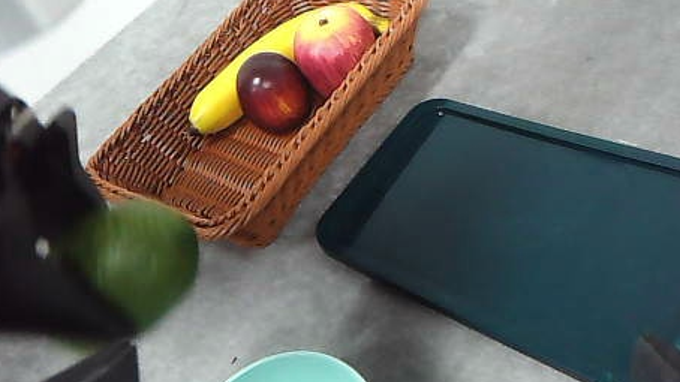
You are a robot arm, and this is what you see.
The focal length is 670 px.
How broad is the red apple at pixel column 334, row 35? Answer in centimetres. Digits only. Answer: 6.5
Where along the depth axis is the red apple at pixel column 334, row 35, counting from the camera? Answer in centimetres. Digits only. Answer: 53.8
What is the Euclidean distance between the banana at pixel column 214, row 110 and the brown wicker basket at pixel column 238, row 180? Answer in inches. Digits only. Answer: 2.6
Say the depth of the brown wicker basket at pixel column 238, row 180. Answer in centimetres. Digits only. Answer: 56.1
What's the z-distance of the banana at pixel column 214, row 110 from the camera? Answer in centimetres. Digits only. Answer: 57.4
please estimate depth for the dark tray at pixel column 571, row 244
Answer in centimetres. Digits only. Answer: 42.5
